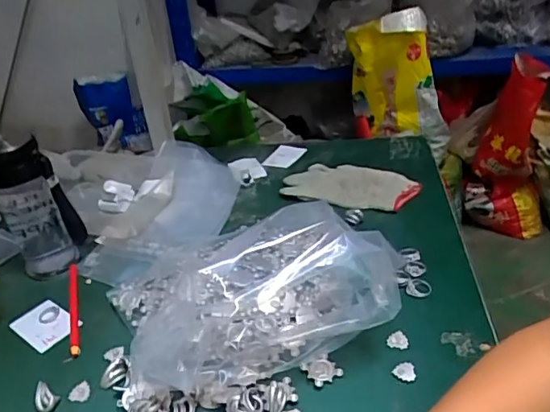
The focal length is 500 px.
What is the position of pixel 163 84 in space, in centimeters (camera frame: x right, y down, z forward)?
(-18.7, -20.6, 84.5)

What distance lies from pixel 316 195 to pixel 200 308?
0.283 meters

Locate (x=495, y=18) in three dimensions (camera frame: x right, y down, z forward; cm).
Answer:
(69.0, -58.6, 155.9)

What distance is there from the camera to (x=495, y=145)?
1584 millimetres

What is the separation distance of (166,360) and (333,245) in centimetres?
21.9

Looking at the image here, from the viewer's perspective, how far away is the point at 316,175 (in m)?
0.771

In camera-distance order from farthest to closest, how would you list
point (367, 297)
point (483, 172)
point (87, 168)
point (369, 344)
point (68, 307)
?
1. point (483, 172)
2. point (87, 168)
3. point (68, 307)
4. point (369, 344)
5. point (367, 297)

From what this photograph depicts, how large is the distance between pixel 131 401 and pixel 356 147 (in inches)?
21.77

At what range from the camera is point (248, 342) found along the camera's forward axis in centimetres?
48.3

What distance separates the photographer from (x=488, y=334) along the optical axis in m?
0.496

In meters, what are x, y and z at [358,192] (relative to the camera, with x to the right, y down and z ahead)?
(0.123, -0.019, 0.731)

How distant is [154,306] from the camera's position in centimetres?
56.9

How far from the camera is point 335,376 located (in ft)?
1.554

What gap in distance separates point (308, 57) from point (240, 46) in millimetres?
369

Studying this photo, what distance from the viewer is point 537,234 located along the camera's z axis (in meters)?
1.736

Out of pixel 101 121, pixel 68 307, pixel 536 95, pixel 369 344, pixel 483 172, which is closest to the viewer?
pixel 369 344

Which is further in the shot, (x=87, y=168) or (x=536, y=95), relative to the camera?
(x=536, y=95)

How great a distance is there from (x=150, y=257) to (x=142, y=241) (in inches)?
1.47

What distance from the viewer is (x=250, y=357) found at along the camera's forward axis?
18.98 inches

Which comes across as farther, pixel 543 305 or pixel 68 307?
pixel 543 305

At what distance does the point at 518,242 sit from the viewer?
1.710 meters

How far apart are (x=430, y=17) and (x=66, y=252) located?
4.178ft
